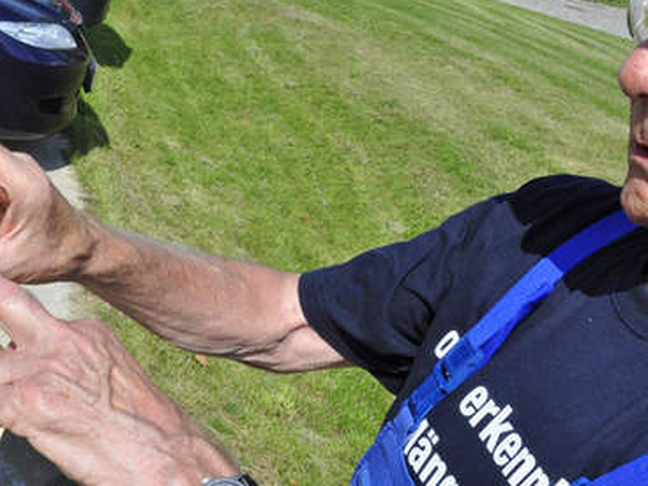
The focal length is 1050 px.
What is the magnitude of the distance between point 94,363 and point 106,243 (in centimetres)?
66

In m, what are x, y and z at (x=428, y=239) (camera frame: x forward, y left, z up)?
(2.07, -0.20, 0.01)

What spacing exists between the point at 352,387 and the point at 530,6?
17106mm

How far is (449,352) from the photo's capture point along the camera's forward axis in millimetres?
1770

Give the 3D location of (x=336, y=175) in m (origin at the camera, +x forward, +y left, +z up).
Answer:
(7.22, -0.08, 0.46)

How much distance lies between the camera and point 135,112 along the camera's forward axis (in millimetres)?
7329

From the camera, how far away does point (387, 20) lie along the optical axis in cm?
1225

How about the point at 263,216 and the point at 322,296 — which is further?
the point at 263,216

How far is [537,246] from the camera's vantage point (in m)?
1.89

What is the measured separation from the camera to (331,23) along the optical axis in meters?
11.0

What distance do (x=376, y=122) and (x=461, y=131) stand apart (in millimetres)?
860

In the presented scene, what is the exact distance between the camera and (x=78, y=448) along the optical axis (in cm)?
139

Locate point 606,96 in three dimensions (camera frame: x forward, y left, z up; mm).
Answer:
(11817, -3116, 1624)

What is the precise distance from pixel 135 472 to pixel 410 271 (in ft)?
2.65

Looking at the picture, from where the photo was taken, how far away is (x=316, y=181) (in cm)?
704

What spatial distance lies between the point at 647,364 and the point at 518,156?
724 centimetres

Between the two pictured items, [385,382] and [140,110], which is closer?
[385,382]

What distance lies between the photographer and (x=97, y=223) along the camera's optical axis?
2105mm

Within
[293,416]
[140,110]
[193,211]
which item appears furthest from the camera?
[140,110]

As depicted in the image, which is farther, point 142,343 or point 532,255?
point 142,343

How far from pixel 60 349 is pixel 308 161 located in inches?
234

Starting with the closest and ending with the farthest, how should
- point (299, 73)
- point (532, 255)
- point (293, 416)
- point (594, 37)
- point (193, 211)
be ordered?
point (532, 255), point (293, 416), point (193, 211), point (299, 73), point (594, 37)

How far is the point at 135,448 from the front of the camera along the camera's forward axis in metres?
1.41
